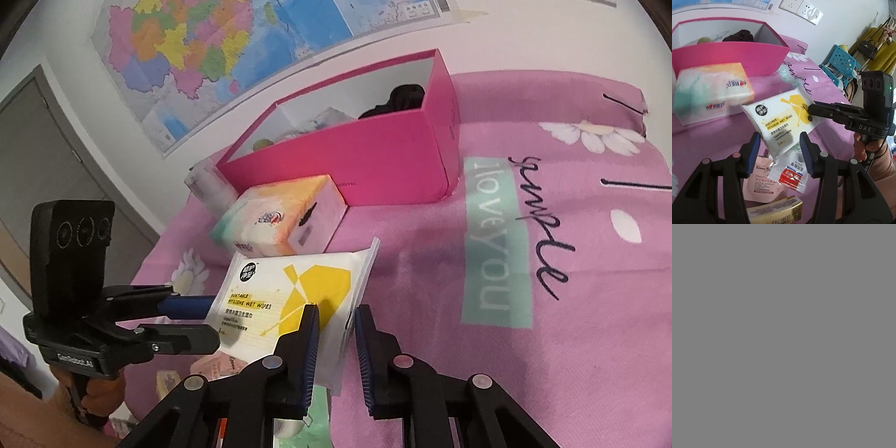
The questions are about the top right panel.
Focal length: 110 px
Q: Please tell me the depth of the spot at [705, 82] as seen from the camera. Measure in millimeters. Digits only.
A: 113
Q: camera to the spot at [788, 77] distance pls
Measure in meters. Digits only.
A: 0.309
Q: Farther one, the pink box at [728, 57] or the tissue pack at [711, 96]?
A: pink box
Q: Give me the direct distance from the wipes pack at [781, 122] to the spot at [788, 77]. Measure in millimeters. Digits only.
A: 208
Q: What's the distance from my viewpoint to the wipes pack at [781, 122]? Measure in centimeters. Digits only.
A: 13.9
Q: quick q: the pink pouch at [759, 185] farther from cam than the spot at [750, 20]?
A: No
